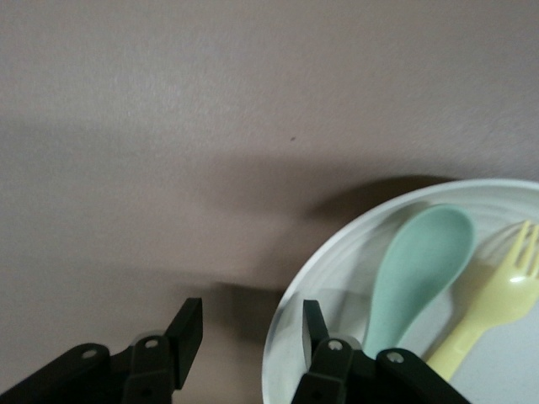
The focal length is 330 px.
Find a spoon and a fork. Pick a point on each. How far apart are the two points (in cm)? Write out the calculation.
Spoon: pixel (429, 252), depth ≈ 15.9 cm
Fork: pixel (509, 294), depth ≈ 15.8 cm
Difference in the image plane ≈ 4.4 cm
Depth difference = 15.9 − 15.8 = 0.1 cm
Total distance = √(difference in the image plane² + depth difference²) = √(4.4² + 0.1²) = 4.4 cm
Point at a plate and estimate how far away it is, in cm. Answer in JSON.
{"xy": [498, 372], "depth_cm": 17.9}
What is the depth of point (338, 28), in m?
0.155
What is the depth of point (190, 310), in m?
0.144
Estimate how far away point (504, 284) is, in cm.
15.8
